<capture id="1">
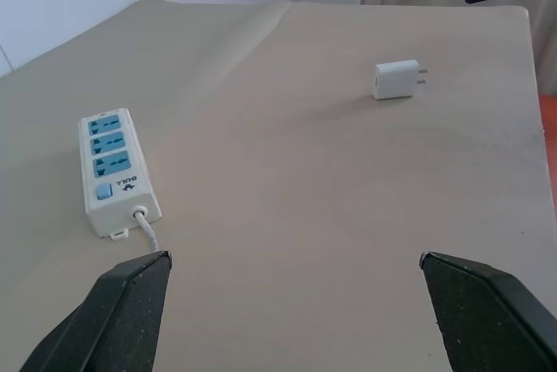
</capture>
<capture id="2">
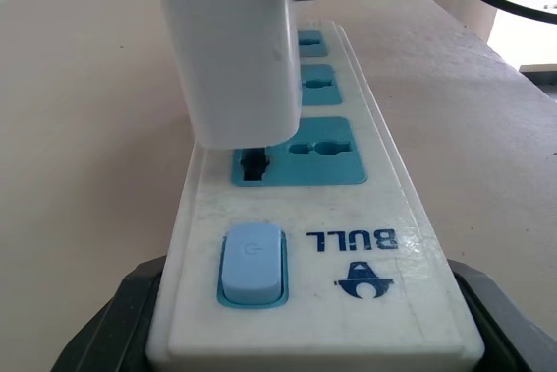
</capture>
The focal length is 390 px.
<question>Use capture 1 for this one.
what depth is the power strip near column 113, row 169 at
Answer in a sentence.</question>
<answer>The power strip near column 113, row 169 sits 33.4 centimetres from the camera.</answer>
